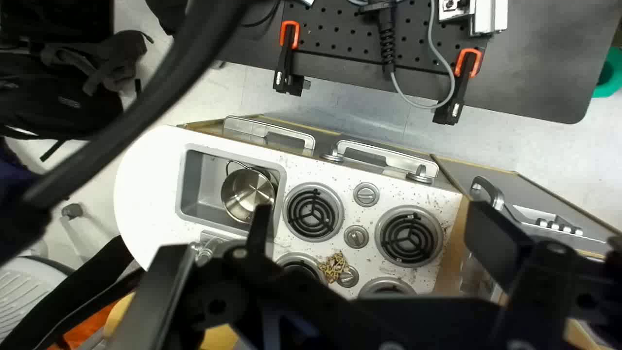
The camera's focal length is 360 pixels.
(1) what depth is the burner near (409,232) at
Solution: About 73.3 centimeters
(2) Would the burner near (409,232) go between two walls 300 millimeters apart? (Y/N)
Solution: Y
